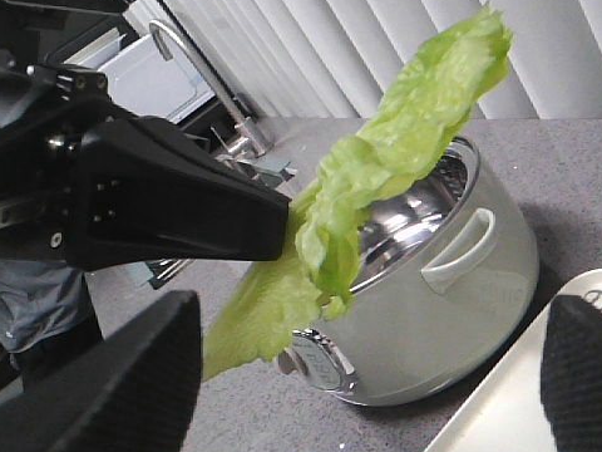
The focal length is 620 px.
Q: To set a sponge in the same half of the image as the pot @ (443,289), should the robot put it in the left or right half?
Options: right | left
A: right
Q: If the robot shifts sideways to the camera's right, does it go toward or away from the pot @ (443,289)?
Options: away from | toward
A: toward
